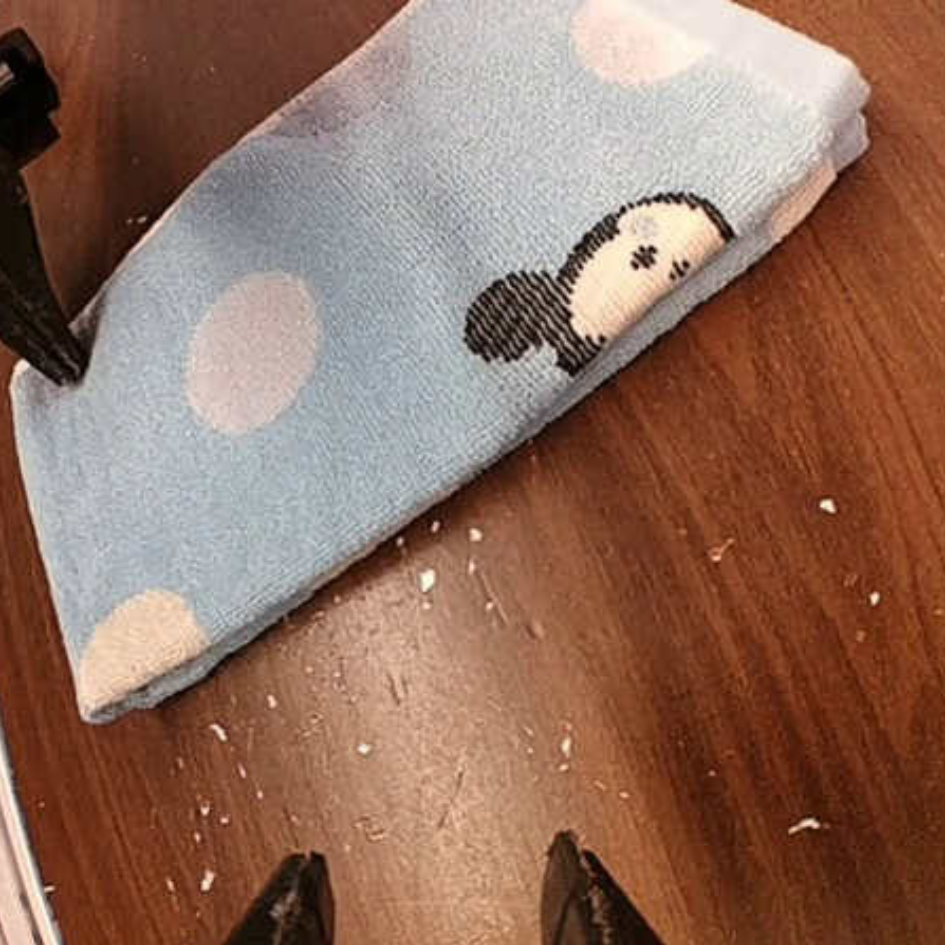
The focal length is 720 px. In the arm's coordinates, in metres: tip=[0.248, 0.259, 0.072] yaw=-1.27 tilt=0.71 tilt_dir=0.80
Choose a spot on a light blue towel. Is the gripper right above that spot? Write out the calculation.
Light blue towel: at (504, 199)
Spot straight below the gripper: (545, 799)
Offset right in the image ≈ 0.004 m
Offset up in the image ≈ 0.132 m
Image right, in the arm's axes = (cos(yaw), sin(yaw)) = (cos(-1.27), sin(-1.27)) = (0.296, -0.955)
Image up, in the arm's axes = (-sin(yaw), cos(yaw)) = (0.955, 0.296)
Move = offset right × image right + offset up × image up = 0.004 × (0.296, -0.955) + 0.132 × (0.955, 0.296) = (0.127, 0.035) m
Target = tip + move = (0.248, 0.259) + (0.127, 0.035) = (0.375, 0.294) m
Length of the move = √(0.127² + 0.035²) = 0.132 m
Lined up (within 0.02 m)? 0.132 ≥ 0.02, so no
